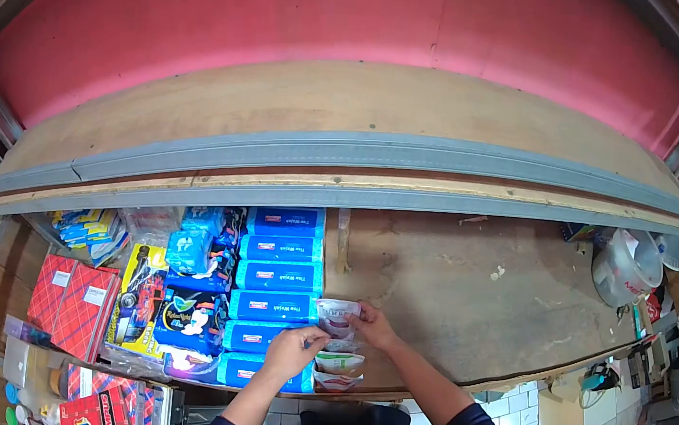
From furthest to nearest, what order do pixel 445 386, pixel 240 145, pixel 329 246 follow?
pixel 329 246 > pixel 445 386 > pixel 240 145

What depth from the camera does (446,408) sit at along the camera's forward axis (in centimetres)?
34.2

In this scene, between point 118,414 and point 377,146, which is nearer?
point 377,146

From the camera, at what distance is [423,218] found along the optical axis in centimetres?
82.0

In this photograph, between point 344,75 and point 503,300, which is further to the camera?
point 503,300

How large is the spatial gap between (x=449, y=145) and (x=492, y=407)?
152.3cm

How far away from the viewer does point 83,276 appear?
1.835ft

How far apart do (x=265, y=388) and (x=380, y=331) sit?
22.6 centimetres

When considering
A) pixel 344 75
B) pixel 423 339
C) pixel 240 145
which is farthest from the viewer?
pixel 423 339

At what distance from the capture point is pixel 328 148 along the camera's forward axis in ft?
0.86

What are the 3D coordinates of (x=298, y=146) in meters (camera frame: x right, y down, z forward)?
(-0.037, -0.060, 0.261)

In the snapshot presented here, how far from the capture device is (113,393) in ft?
1.32

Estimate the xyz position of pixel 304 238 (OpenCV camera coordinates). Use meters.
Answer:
(-0.079, 0.058, 0.666)

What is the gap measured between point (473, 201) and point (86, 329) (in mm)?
844

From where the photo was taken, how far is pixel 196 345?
448mm

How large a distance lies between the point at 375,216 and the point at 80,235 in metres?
0.94

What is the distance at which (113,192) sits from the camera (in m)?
0.30

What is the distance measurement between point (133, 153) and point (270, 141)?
16.0cm

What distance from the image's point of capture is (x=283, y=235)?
2.196 ft

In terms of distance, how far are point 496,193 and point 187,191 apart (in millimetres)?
360

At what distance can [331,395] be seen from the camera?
1.627 feet

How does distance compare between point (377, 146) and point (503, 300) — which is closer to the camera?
point (377, 146)

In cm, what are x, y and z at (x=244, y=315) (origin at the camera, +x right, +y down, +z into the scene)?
(-19.3, 20.7, 55.0)
